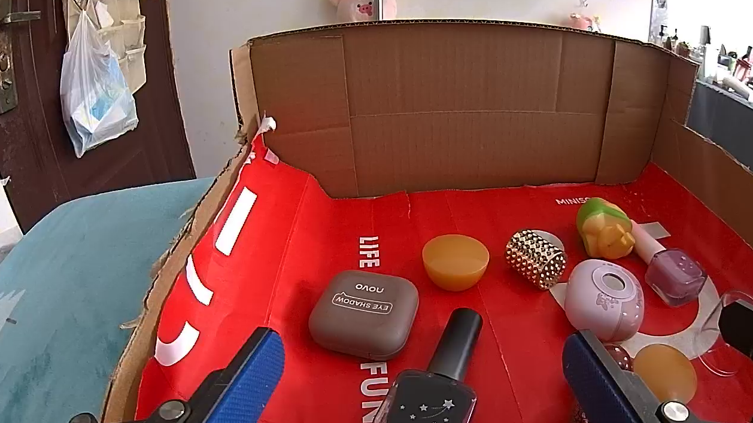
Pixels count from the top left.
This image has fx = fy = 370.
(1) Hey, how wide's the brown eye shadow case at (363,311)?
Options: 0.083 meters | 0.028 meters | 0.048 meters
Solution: 0.048 meters
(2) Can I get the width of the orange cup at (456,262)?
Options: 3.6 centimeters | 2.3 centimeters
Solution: 3.6 centimeters
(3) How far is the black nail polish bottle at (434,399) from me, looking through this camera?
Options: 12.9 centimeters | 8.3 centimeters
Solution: 12.9 centimeters
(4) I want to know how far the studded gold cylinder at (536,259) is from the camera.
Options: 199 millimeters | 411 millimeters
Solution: 199 millimeters
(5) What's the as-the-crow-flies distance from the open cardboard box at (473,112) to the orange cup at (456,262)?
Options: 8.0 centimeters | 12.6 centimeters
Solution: 12.6 centimeters
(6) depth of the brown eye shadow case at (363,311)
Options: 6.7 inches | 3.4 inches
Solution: 6.7 inches
